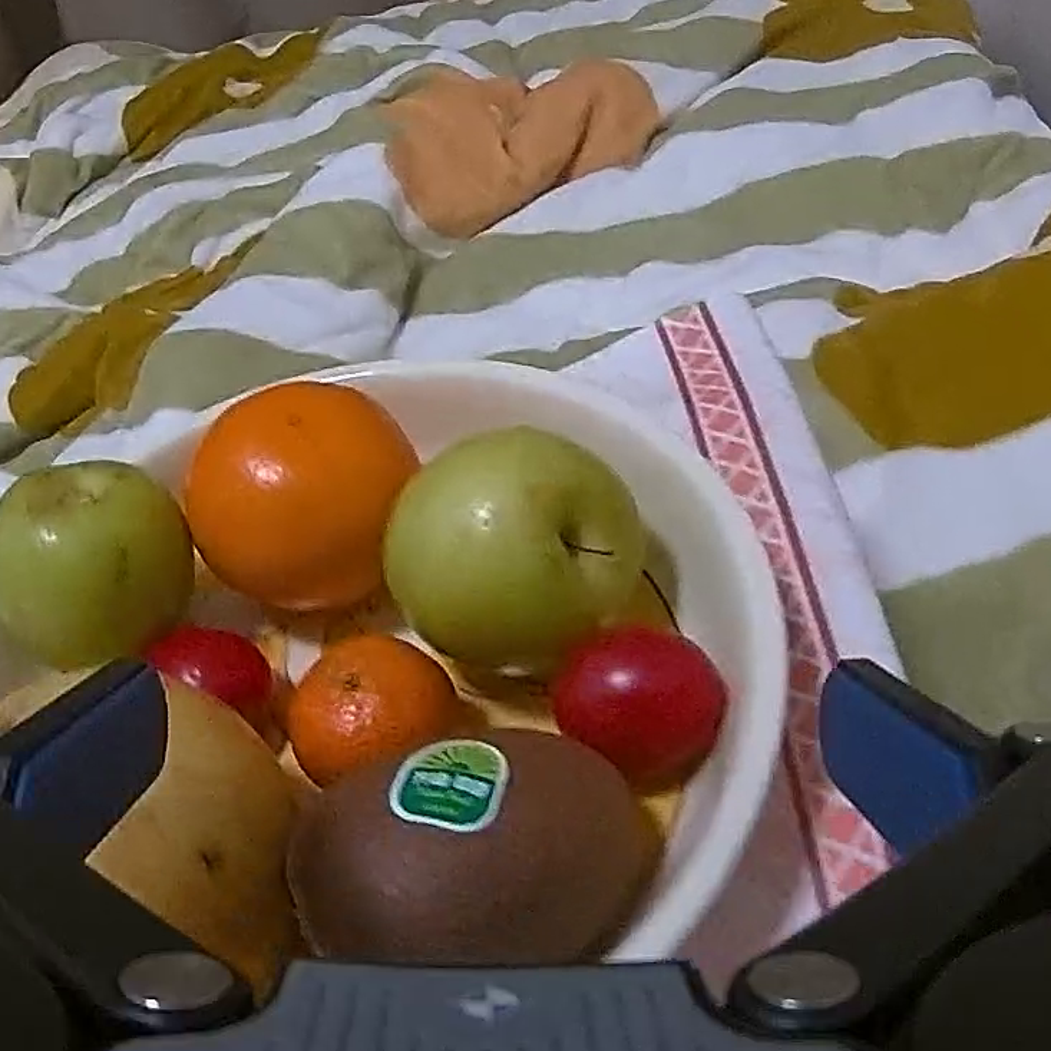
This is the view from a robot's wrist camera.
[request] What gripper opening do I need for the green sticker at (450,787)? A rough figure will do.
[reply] 0.02 m
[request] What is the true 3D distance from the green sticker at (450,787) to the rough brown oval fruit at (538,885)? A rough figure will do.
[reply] 0.02 m
